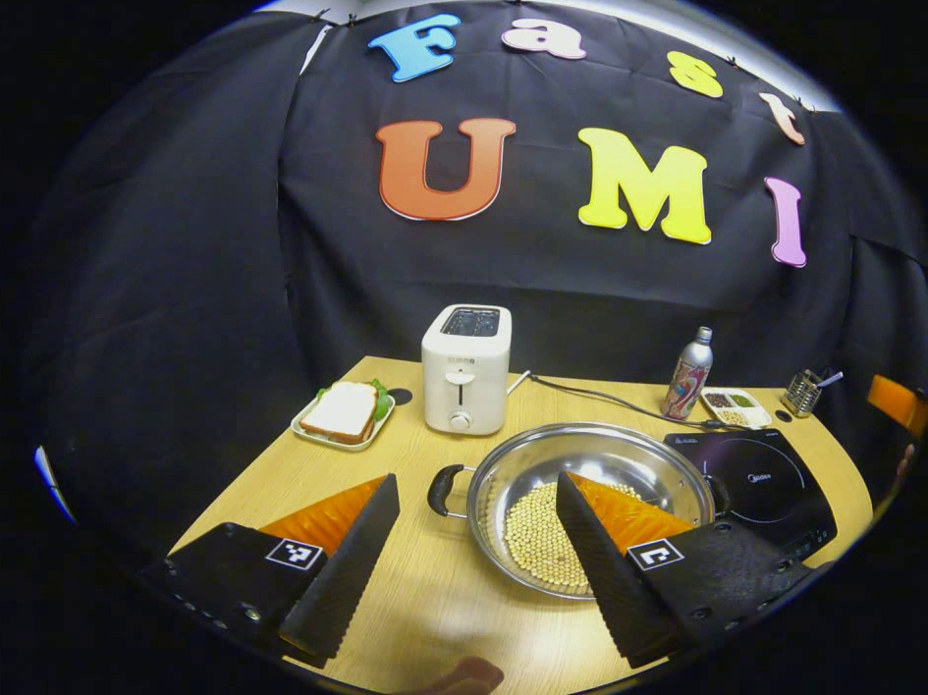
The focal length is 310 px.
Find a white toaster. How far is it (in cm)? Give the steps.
Position in the image: (468, 333)
Edges: (422, 365), (507, 372)
Span in the image = √((507 − 422)² + (372 − 365)²) = 85 px
Physical span ≈ 11.0 cm
Distance = focal length × physical span / span in the image = 310 × 11.0 / 85 = 40.1 cm
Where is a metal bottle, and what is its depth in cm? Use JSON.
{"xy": [690, 374], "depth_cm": 44.1}
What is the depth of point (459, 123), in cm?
53.7
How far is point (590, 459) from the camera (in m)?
0.352
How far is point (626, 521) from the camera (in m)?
0.091
